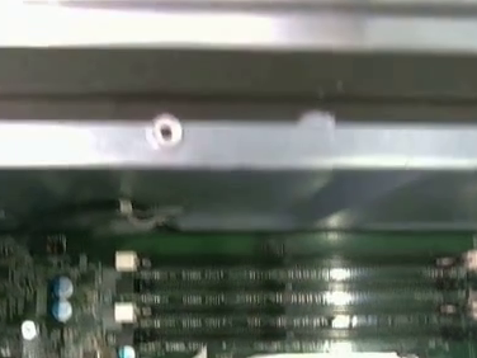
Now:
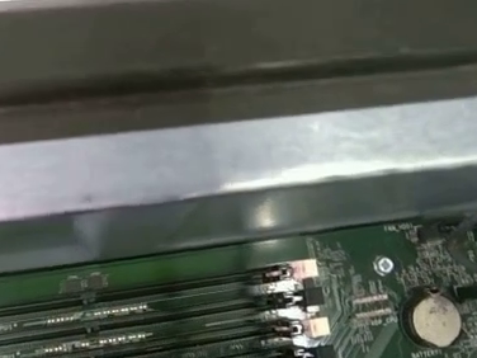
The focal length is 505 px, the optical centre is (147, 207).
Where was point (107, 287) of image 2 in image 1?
[300, 253]
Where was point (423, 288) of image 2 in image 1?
out of view
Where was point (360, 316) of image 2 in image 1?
out of view
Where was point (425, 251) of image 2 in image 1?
out of view
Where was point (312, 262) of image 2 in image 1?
out of view
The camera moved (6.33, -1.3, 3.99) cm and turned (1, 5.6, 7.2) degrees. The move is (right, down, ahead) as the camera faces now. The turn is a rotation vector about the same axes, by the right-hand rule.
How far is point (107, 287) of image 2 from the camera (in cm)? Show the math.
In image 1: (300, 253)
Lens distortion: small
Corrected for the turn = (300, 253) rotated by (-1, -5.6, -7.2) degrees = (253, 245)
Disparity in x = 253 - 107 = 146 px
Pixels from centre = 253 - 147 = 106 px
Depth = (focal length * move right - pixels from centre * move ahead) / disparity = (505 * 6.33 - 106 * 3.99) / 146 = (3196.65 - 422.94) / 146 = 2773.71 / 146 = 19.0 cm
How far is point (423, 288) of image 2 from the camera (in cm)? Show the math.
In image 1: out of view, so can't triangulate
Estimated depth: about 20.3 cm
